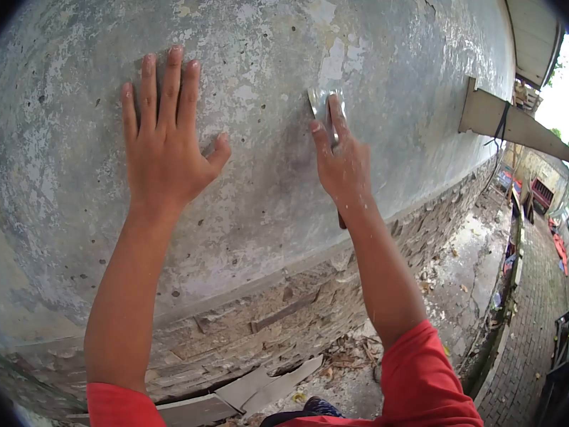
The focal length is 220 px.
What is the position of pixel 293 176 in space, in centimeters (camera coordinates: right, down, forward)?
(1.3, -5.5, 32.3)

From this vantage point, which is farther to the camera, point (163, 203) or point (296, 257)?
point (296, 257)

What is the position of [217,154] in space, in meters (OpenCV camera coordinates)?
(-0.069, -0.061, 0.214)

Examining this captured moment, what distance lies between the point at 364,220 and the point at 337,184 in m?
0.055

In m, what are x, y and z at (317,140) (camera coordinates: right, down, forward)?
(0.042, -0.093, 0.267)

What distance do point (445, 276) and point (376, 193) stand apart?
2113 mm

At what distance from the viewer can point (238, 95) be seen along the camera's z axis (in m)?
0.211

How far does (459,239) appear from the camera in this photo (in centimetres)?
223.5

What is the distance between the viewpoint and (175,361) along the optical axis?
0.404 metres

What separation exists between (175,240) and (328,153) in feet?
0.756

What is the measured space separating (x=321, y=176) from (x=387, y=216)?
1.360 ft

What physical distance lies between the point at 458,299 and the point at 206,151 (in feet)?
8.096

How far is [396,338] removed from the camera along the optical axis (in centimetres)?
22.8

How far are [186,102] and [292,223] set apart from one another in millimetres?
262

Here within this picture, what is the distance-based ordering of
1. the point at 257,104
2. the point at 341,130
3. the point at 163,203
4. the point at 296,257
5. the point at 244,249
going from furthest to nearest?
the point at 296,257 > the point at 244,249 > the point at 341,130 > the point at 257,104 > the point at 163,203

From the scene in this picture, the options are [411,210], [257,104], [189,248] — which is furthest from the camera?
[411,210]

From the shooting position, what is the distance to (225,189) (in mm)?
273

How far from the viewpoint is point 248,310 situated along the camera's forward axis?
42.4 cm

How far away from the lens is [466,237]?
7.467 feet

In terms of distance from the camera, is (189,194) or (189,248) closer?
(189,194)

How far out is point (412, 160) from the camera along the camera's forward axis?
510 millimetres

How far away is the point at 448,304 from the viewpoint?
60.06 inches

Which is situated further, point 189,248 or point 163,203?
point 189,248
